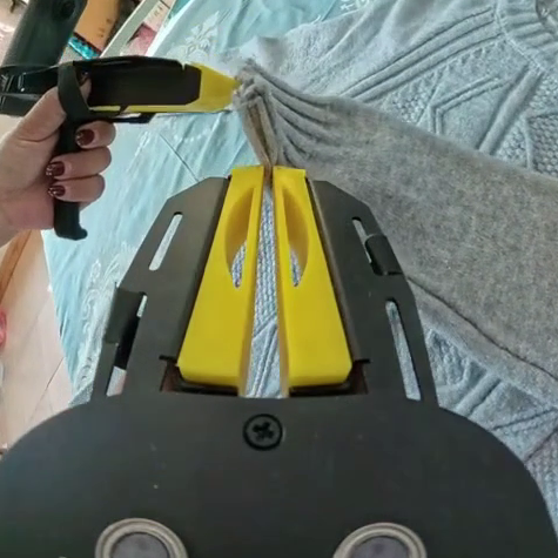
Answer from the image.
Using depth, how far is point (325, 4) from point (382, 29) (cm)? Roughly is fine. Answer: 22
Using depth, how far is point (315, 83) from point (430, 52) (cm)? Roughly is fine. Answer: 19
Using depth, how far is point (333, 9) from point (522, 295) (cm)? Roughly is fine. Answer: 59
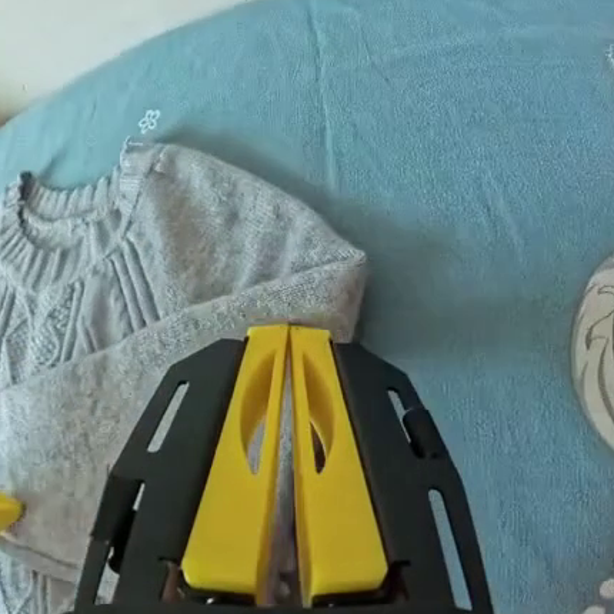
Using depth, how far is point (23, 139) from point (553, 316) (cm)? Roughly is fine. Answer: 92
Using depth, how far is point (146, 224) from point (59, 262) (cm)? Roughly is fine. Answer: 15
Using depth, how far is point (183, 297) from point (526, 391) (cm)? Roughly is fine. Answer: 30
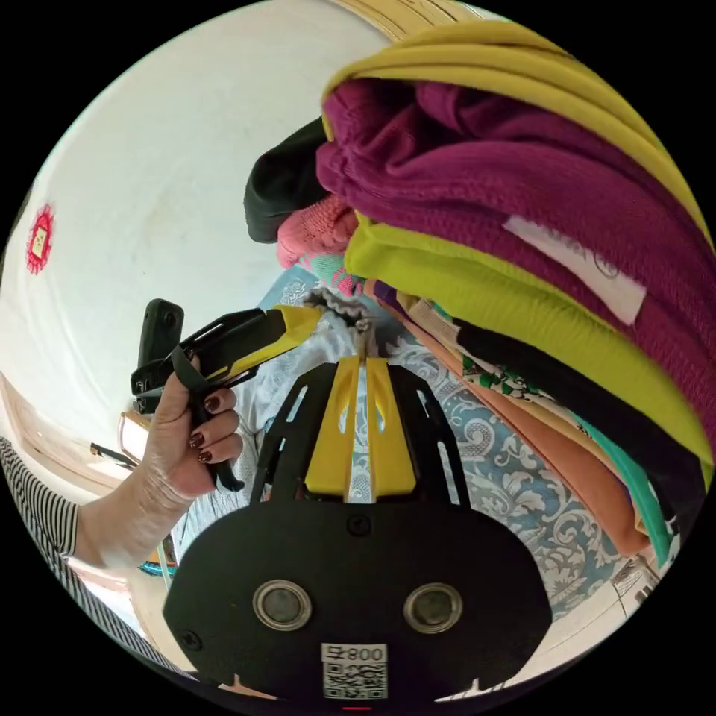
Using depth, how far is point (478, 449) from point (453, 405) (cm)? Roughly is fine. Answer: 9
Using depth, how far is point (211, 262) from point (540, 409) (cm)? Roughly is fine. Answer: 137
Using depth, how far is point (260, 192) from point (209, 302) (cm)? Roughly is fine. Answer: 101
